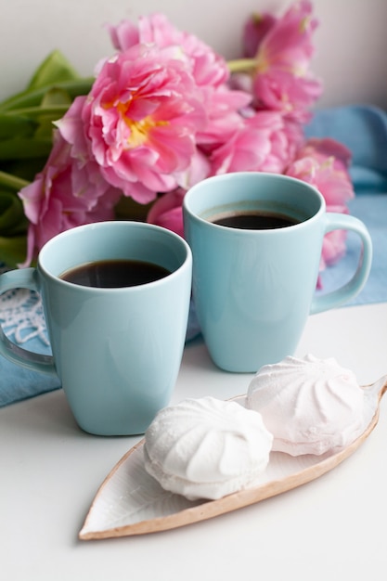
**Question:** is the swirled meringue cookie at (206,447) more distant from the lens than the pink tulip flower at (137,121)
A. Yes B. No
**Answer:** B

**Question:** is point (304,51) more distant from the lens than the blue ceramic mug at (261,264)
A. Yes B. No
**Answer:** A

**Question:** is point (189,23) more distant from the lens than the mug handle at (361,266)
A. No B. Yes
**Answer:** B

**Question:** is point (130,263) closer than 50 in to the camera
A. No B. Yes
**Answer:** B

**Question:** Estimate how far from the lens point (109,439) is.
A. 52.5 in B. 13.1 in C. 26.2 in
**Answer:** C

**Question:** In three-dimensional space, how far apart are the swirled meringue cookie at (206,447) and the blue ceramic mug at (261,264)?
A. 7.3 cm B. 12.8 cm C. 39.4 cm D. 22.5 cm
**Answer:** B

